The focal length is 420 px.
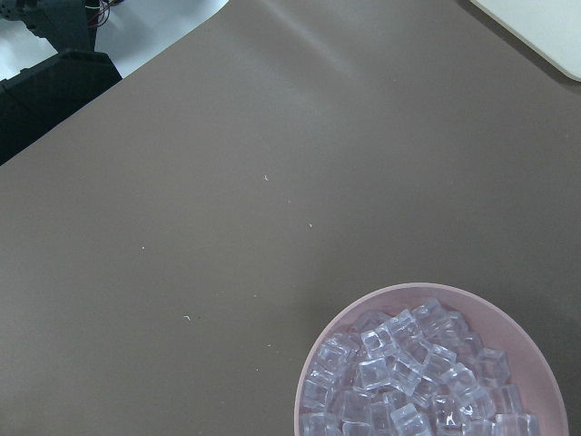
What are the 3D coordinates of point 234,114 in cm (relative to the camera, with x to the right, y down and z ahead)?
(-6.4, -12.0, 48.1)

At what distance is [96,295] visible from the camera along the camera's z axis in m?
0.425

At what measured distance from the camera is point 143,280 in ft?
1.411

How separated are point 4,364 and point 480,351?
445 millimetres

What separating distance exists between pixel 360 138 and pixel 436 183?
97 millimetres

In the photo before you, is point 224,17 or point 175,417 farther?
point 224,17

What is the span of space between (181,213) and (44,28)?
333 mm

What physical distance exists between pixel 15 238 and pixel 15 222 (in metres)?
0.018

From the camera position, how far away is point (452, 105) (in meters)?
0.487

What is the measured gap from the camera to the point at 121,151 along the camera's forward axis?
46.7cm

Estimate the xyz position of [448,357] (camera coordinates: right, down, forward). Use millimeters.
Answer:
(135, 117, 362)

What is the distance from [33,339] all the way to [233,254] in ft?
0.695

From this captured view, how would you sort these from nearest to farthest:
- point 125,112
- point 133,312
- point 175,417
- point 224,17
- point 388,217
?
point 175,417, point 133,312, point 388,217, point 125,112, point 224,17

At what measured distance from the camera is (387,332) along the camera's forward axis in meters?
0.361

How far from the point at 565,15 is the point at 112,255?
60.8cm

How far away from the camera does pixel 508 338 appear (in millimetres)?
343

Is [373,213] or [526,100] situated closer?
[373,213]

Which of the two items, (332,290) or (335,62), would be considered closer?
(332,290)

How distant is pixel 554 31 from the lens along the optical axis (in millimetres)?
515

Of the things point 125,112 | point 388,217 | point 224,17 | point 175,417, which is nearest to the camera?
point 175,417

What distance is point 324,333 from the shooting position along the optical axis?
330 mm

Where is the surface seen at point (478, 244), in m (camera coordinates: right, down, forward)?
(0.198, 0.026, 0.444)

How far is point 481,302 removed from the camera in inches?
13.10
